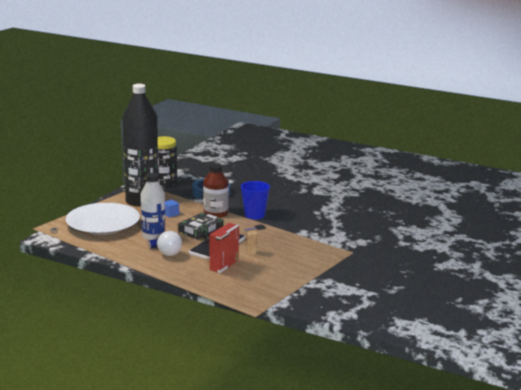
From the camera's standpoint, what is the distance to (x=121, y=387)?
116.30 inches

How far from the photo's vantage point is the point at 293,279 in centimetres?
196.3

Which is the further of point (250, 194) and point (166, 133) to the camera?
point (166, 133)

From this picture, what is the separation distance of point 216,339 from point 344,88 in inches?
138.34

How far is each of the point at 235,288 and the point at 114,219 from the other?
1.509ft

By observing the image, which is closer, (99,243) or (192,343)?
(99,243)

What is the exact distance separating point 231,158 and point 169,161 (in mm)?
309

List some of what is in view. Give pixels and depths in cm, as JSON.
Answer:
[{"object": "jar", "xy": [167, 162], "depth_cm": 240.8}, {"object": "plate", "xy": [102, 218], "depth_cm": 223.3}]

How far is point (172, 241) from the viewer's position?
2023 mm

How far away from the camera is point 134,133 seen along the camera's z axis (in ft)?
7.35

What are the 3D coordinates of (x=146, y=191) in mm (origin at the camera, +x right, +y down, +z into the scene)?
(-265, -9, 2092)

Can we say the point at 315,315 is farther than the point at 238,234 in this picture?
No

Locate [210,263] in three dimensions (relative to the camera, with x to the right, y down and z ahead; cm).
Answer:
(-11.1, 15.2, 198.5)

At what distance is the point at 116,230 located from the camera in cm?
212.1

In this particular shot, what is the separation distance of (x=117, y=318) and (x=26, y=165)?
176.4 cm

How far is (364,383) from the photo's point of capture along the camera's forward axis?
118.40 inches

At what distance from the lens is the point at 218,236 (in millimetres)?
1948

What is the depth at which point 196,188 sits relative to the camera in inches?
93.78
